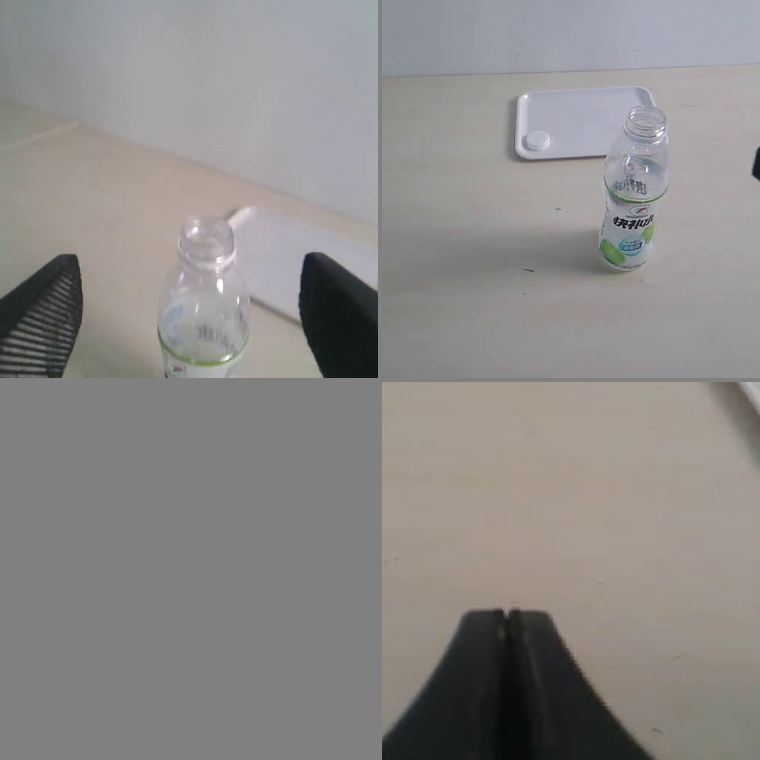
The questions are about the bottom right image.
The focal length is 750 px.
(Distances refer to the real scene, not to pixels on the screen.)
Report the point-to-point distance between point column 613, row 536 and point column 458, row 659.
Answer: 32 cm
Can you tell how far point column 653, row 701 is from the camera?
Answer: 34 cm
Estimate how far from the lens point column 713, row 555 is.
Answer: 42 cm
